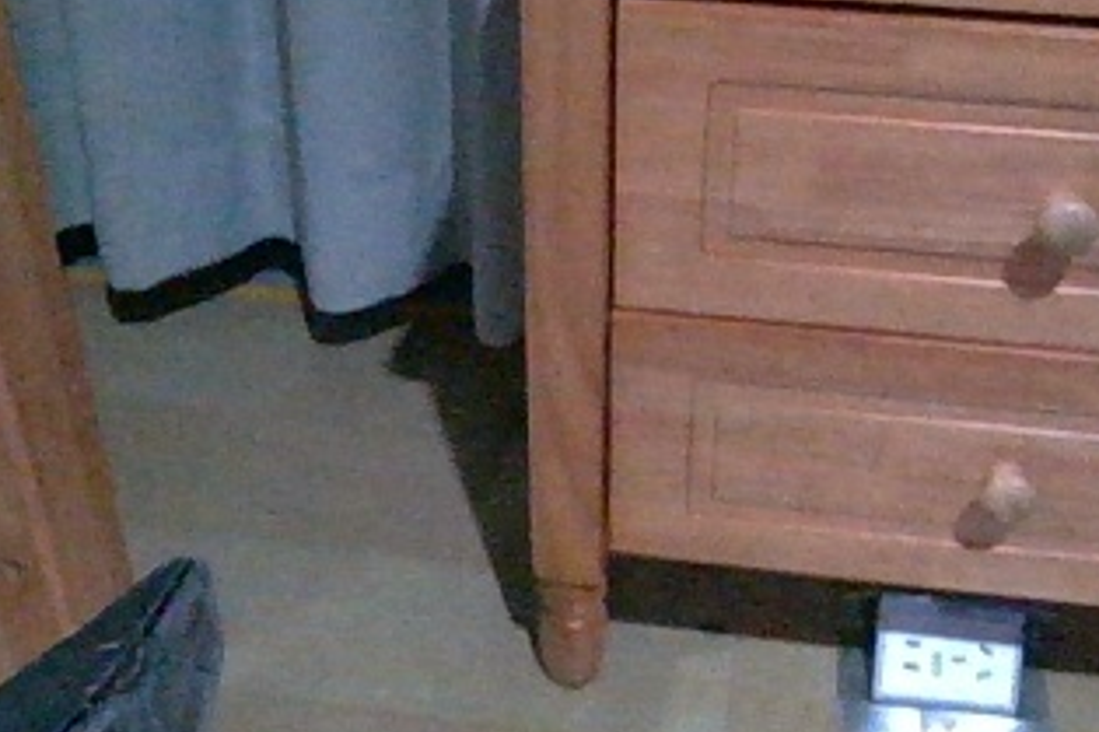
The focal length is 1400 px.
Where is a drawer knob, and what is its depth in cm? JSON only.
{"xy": [1069, 229], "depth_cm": 53.0}
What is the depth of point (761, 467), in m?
0.628
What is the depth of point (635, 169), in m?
0.555
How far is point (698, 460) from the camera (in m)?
0.632
